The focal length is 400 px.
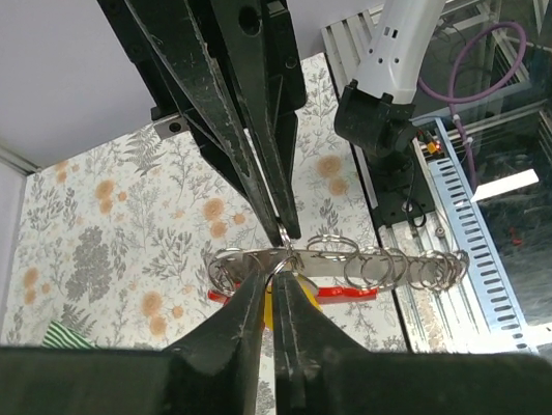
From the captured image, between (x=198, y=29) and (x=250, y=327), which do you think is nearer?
(x=250, y=327)

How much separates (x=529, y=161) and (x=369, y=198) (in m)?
0.210

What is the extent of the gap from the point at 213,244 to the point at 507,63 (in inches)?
20.23

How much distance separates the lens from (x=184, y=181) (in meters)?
0.727

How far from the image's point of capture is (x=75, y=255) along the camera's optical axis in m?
0.750

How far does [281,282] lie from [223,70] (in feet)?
0.272

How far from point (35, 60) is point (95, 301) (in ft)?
1.459

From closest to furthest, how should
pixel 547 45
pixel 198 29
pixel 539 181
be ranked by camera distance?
pixel 198 29 < pixel 539 181 < pixel 547 45

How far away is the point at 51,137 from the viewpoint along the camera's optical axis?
889 millimetres

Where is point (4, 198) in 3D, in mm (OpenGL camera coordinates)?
(-595, 19, -876)

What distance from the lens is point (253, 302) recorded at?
0.347 ft

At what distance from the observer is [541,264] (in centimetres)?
46.4

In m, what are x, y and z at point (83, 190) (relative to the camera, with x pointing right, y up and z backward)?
(-0.393, 0.034, -0.820)

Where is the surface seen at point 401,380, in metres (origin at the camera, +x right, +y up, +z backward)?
(0.010, -0.014, -0.031)

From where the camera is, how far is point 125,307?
0.655 meters

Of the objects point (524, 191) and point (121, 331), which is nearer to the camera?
point (524, 191)

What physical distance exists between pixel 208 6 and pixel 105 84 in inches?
29.02

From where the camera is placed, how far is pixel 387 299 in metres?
0.511

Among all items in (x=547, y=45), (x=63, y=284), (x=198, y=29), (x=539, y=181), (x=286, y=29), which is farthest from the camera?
(x=63, y=284)

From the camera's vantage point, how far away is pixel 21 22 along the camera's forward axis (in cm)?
67.1

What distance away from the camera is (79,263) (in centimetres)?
73.8

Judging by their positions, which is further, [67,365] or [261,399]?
[261,399]

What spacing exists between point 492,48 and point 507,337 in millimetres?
425
